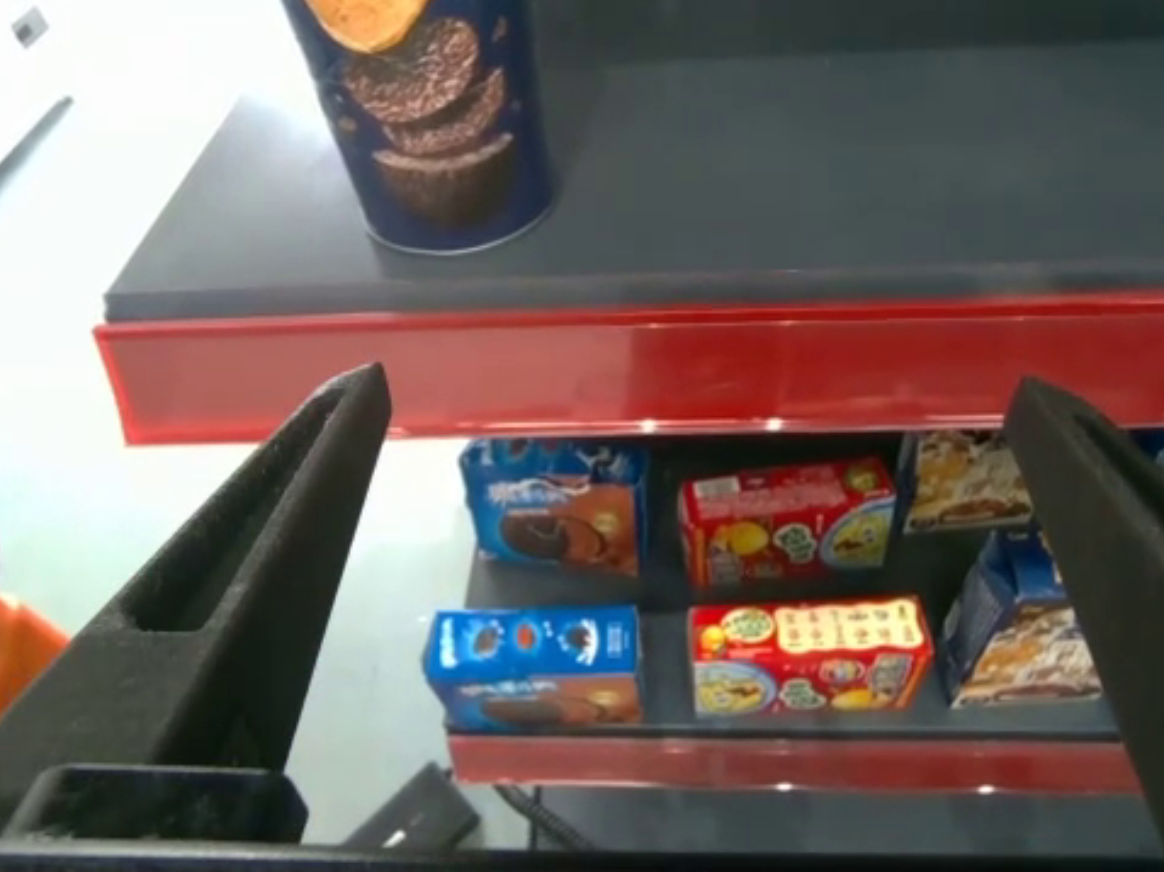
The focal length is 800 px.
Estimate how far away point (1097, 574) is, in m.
0.101
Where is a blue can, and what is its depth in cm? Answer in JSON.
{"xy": [421, 59], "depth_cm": 20.1}
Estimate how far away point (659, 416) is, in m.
0.252
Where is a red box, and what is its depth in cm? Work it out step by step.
Location: (815, 654)
Opposite edges: (694, 663), (932, 650)
Span in the image = sqrt((932 - 694)^2 + (663 - 650)^2) = 238 px
Physical span: about 13.9 cm
Depth = focal length * physical span / span in the image = 800 * 13.9 / 238 = 46.7 cm
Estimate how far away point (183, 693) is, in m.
0.071
